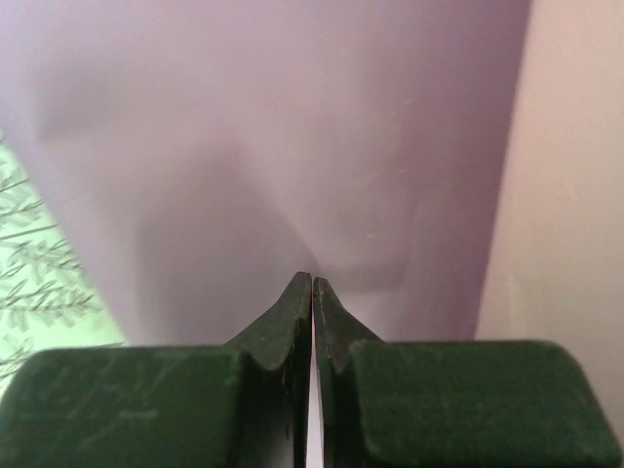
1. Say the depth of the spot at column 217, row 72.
The depth is 13.9 cm.
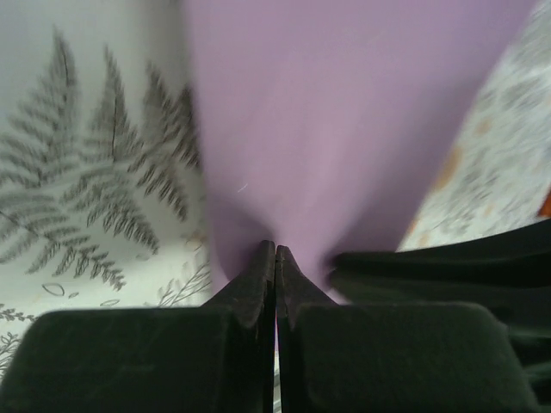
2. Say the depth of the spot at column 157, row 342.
The depth is 3.2 cm.
